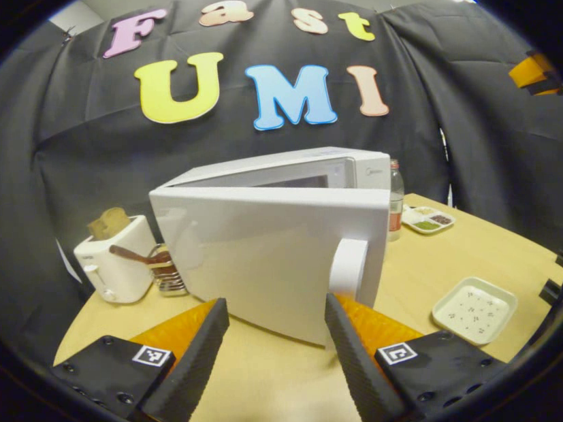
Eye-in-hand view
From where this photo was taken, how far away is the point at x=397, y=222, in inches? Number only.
21
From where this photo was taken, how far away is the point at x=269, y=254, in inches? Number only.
8
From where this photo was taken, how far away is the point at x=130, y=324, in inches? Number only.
12
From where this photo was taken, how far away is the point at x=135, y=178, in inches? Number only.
25
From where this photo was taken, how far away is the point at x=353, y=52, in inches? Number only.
30
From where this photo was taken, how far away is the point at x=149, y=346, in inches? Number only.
3
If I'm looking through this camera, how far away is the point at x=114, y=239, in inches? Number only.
14
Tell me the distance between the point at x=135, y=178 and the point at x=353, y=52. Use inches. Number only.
46
